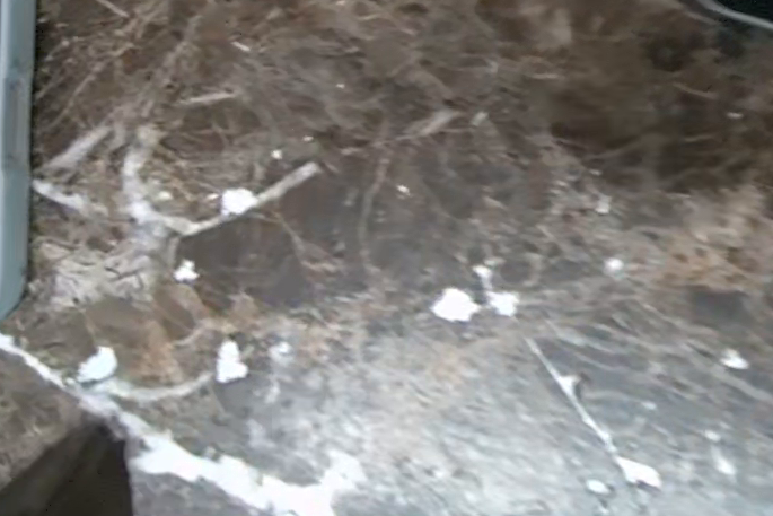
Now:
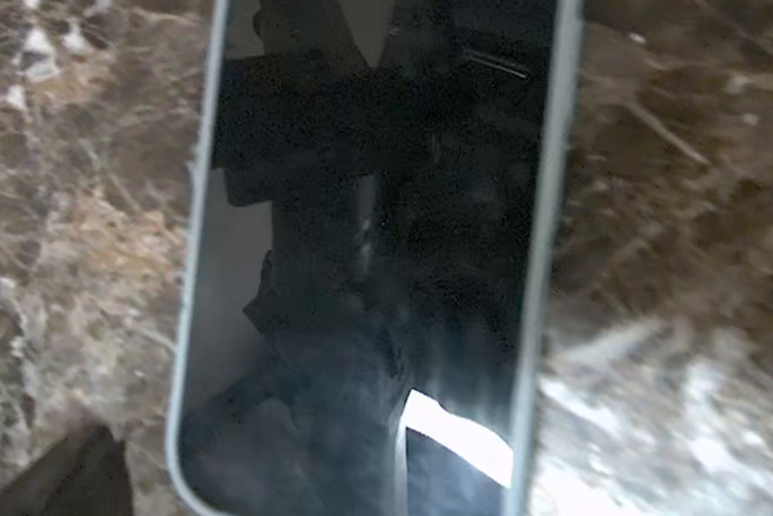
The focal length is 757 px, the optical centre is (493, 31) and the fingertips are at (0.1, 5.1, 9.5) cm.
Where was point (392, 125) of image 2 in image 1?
out of view
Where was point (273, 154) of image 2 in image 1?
out of view
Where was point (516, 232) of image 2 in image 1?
out of view
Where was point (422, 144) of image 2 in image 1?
out of view
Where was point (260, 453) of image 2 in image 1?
out of view
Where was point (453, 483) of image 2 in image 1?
out of view
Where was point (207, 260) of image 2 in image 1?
out of view
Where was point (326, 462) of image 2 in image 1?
out of view
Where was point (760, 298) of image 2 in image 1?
[164, 101]
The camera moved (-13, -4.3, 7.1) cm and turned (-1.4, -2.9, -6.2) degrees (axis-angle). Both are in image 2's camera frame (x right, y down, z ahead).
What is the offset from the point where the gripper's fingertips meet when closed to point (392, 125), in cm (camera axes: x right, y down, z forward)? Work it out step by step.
In image 1: out of view, so can't triangulate
Depth by eye ≈ 14.8 cm
Right of the camera = (x − centre x) × depth / focal length = (392 − 493) × 14.8 / 757 = -2.0 cm
Down from the camera = (y − centre y) × depth / focal length = (125 − 31) × 14.8 / 757 = 1.8 cm
Offset = (right, down, depth) − fingertips = (-2.0, 1.8, 14.8) − (0.1, 5.1, 9.5) = (-2.1, -3.3, 5.3) cm
Would closing now pinch that exact spot? no
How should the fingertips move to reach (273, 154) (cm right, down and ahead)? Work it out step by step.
In image 1: out of view, so can't triangulate
Depth by eye ≈ 15.3 cm
Right of the camera ≈ -4.5 cm
Down from the camera ≈ 2.3 cm
Offset = (right, down, depth) − fingertips = (-4.5, 2.3, 15.3) − (0.1, 5.1, 9.5) = (-4.6, -2.8, 5.8) cm
Would closing now pinch that exact spot? no
